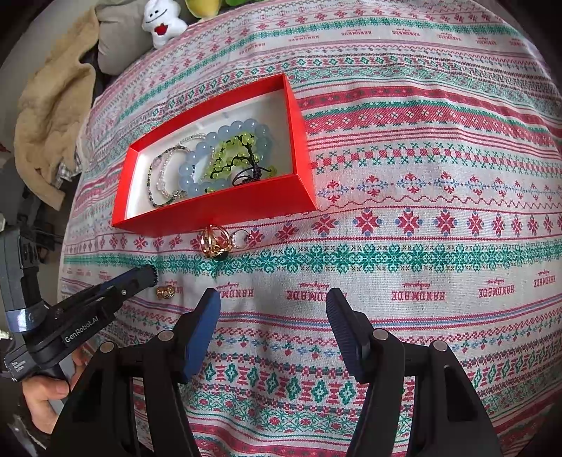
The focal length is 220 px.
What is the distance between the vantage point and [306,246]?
5.96 inches

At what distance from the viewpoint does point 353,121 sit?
6.43 inches

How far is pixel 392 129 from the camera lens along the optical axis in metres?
0.149

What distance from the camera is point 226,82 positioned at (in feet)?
0.689

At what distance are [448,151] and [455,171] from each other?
0.017 metres

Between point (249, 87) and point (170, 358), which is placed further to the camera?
point (249, 87)

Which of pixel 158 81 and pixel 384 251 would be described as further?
pixel 158 81

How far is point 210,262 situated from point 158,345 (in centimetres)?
11.7

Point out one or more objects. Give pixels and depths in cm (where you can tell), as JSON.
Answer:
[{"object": "small gold charm", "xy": [165, 292], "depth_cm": 19.6}, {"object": "beige cloth", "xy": [52, 105]}, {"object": "white plush toy", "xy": [163, 21]}, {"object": "tiny ring", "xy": [242, 237]}, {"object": "box", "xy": [301, 140]}]

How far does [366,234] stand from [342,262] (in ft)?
0.083

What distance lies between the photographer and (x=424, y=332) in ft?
0.373

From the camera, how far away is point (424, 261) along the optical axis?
0.124 meters

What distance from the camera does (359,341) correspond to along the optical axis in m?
0.070

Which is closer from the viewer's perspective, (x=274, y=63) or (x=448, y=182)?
(x=448, y=182)

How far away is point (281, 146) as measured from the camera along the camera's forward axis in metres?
0.138

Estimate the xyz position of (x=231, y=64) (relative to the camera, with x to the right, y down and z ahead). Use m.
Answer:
(-0.061, -0.239, 0.223)

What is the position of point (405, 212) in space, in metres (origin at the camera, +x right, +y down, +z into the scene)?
(0.090, -0.017, 0.130)

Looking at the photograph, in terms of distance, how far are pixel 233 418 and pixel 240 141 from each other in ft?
0.735
